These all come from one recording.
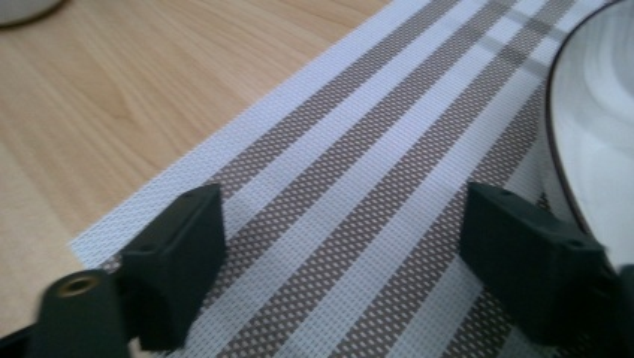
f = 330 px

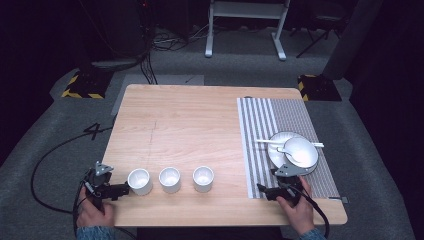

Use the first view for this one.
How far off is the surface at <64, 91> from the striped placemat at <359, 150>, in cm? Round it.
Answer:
13 centimeters
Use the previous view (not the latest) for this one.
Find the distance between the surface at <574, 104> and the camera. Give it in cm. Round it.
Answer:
12 centimeters
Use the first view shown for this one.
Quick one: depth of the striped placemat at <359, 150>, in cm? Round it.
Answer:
12 centimeters
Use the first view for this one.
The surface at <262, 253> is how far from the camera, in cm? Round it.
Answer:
10 centimeters
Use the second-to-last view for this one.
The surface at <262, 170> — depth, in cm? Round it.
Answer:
12 centimeters
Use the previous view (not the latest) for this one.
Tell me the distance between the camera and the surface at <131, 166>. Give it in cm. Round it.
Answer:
12 centimeters
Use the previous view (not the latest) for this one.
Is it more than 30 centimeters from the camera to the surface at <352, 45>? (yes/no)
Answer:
No
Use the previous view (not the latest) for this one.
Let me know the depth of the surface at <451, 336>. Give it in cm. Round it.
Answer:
9 centimeters
